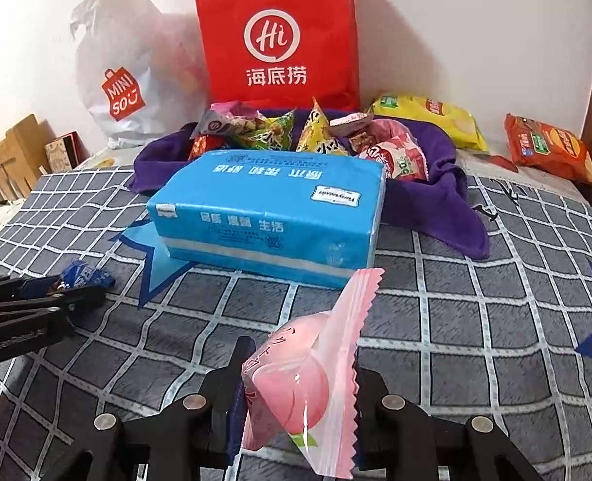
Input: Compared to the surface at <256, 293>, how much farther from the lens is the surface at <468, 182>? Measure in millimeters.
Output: 94
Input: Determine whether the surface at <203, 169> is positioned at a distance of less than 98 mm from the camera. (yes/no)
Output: no
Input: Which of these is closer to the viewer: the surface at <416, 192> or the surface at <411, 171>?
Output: surface at <416, 192>
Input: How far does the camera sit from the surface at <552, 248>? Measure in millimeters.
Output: 203
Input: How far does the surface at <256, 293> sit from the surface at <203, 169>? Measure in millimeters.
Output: 99
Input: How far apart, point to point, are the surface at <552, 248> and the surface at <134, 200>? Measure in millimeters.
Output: 439
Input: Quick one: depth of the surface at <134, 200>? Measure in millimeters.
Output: 307
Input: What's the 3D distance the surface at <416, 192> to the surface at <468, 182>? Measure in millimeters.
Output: 122
